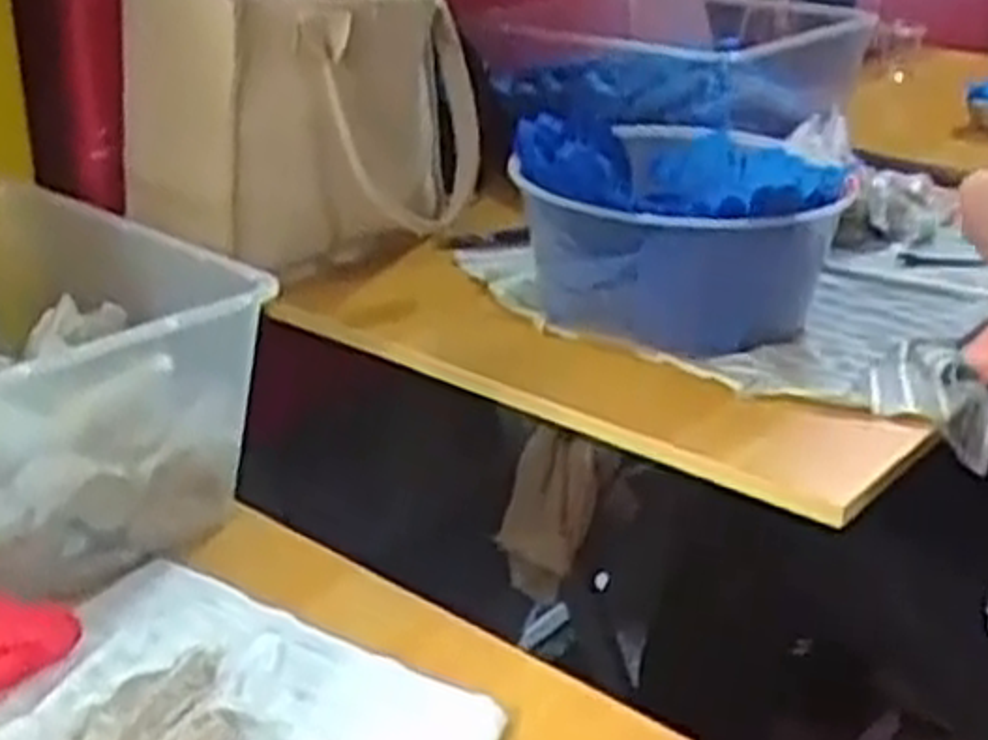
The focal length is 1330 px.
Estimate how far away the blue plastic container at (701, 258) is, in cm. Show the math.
Edge pixels: (508, 164), (846, 208)
Actual span ~ 23.0 cm
Span in the image = sqrt((846 - 508)**2 + (208 - 164)**2) = 341 px
Depth = focal length * actual span / span in the image = 1330 * 23.0 / 341 = 89.7 cm
